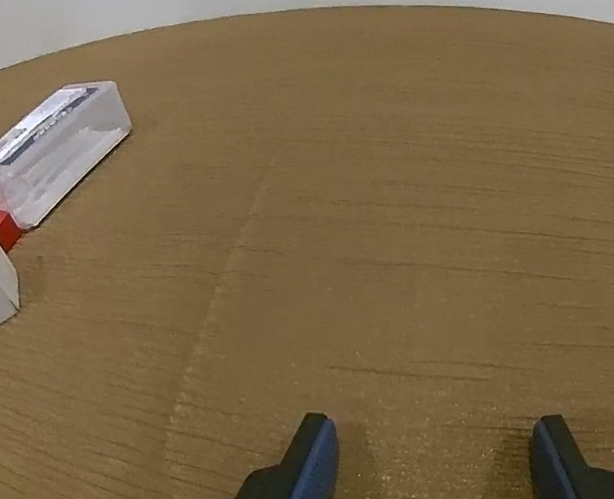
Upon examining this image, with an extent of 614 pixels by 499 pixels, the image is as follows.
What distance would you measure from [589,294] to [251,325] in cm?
11.7

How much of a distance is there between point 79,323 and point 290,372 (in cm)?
9.7

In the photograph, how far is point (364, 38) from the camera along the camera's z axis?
34.8 centimetres

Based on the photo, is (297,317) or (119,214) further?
(119,214)

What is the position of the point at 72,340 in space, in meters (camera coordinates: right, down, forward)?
(-0.097, 0.034, 0.184)

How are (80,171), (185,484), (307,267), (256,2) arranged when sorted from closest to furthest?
(185,484), (307,267), (80,171), (256,2)

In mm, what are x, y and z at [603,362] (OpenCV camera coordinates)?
(90, 34, 131)

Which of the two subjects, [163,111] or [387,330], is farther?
[163,111]

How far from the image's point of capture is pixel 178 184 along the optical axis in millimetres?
244

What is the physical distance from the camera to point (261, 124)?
0.271 meters

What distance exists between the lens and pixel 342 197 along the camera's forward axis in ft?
0.689

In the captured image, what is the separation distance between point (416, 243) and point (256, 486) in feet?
0.376

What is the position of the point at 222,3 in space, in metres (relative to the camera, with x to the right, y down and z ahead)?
(-0.102, -0.256, 0.480)

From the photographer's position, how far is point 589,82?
25.8 centimetres

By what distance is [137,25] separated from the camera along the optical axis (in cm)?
52.1

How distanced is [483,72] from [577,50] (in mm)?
89

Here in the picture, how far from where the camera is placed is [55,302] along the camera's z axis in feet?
0.665

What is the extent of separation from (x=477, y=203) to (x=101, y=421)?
0.539 feet

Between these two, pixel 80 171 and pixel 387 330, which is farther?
pixel 80 171

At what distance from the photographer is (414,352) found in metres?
0.149

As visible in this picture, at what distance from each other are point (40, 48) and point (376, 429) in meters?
0.670

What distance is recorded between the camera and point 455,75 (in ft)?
0.920

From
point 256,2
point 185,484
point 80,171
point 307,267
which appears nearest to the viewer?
point 185,484
